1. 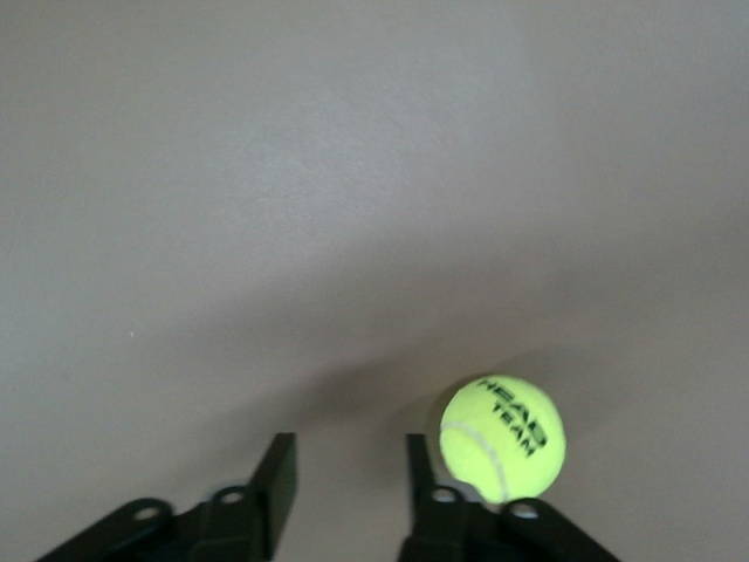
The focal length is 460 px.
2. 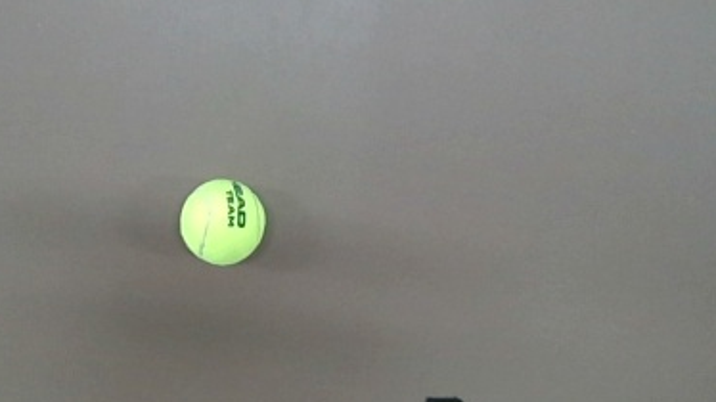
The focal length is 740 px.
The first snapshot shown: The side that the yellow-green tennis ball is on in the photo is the right.
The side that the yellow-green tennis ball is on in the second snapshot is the left.
